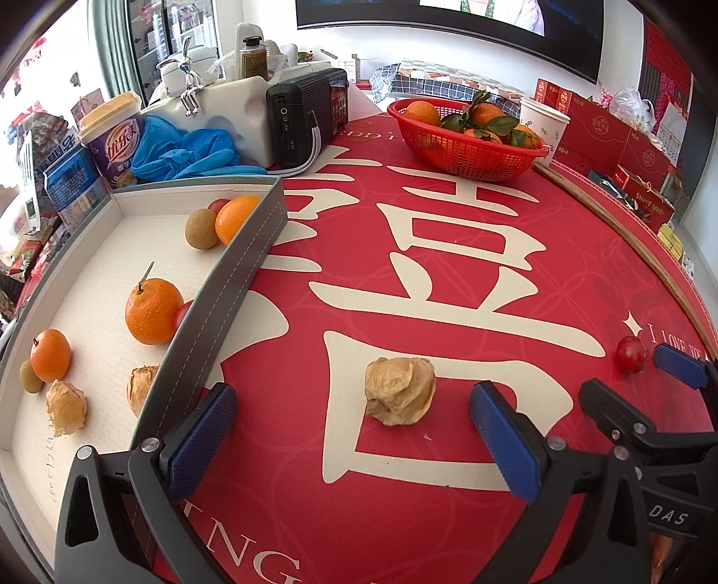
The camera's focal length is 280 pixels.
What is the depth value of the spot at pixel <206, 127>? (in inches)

7.9 in

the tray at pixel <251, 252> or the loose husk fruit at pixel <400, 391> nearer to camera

the loose husk fruit

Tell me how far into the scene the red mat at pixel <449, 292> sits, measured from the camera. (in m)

0.148 m

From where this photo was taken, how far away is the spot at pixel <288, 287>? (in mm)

153 mm

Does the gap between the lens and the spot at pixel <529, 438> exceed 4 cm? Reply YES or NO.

YES

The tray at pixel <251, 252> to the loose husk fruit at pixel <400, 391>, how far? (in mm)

109 mm

